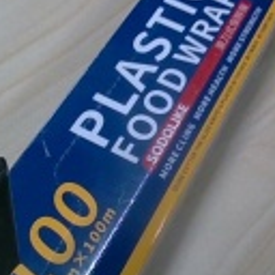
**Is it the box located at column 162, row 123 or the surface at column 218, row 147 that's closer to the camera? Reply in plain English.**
The box located at column 162, row 123 is closer to the camera.

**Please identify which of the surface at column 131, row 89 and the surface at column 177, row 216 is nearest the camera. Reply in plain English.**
The surface at column 131, row 89 is nearer the lens.

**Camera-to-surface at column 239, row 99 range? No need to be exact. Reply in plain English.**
I'd say 226 millimeters.

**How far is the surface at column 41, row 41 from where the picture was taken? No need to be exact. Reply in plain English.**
I'd estimate 231 millimeters.

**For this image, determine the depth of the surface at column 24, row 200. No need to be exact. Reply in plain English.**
Maybe 146 millimeters.

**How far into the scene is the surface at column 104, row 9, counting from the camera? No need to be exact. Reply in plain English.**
Roughly 242 millimeters from the viewpoint.

